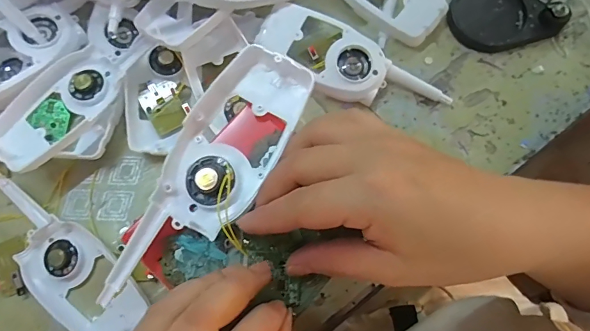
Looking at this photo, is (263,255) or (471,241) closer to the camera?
(471,241)

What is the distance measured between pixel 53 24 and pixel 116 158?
0.409ft

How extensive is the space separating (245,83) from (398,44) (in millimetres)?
172

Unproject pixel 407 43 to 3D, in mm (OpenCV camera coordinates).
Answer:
(99, -107, 353)

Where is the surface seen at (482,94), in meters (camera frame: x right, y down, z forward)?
(0.158, -0.060, 0.340)

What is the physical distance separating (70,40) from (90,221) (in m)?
0.153

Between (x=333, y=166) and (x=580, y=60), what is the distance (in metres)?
0.291

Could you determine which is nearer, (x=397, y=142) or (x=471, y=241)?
(x=471, y=241)

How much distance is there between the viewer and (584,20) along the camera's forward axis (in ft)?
1.157

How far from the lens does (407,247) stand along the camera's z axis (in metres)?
0.174

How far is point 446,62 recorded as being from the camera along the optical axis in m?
0.351

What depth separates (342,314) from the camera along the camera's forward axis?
30.7 cm

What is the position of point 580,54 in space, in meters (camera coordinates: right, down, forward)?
(0.244, -0.095, 0.345)

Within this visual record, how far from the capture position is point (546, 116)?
1.101 feet

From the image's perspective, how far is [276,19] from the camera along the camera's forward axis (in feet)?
1.100

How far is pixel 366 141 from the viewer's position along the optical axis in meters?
0.191

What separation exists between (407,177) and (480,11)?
25.9cm

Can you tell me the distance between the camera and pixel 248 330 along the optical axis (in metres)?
0.176

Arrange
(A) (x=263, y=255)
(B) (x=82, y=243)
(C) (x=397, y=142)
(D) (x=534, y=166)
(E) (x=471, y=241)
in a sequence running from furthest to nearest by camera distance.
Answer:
(D) (x=534, y=166) > (B) (x=82, y=243) > (A) (x=263, y=255) > (C) (x=397, y=142) > (E) (x=471, y=241)

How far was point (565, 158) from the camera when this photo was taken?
1028 mm

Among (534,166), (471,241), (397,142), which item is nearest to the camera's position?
(471,241)

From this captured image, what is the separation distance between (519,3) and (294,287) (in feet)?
1.042

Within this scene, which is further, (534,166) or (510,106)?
(534,166)
